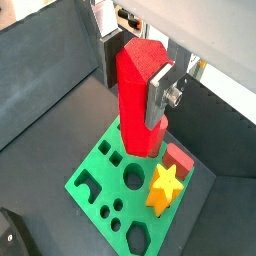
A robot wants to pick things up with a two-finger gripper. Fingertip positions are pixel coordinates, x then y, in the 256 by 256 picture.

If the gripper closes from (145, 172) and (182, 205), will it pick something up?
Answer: Yes

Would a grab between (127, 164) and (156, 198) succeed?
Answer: No

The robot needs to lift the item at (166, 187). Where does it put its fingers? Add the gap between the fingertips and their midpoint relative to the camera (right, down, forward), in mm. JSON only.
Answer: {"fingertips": [[147, 172], [180, 206]], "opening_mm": 75, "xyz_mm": [73, 88, 299]}

